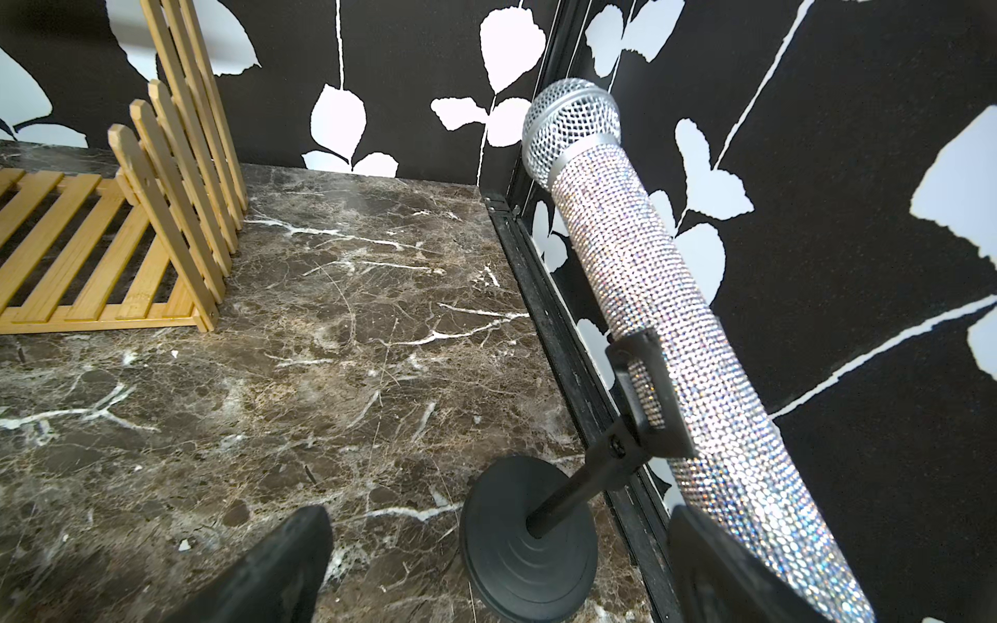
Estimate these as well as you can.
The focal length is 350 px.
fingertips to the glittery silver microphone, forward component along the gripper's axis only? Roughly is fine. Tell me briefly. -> About 21 millimetres, forward only.
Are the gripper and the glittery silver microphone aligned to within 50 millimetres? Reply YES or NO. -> NO
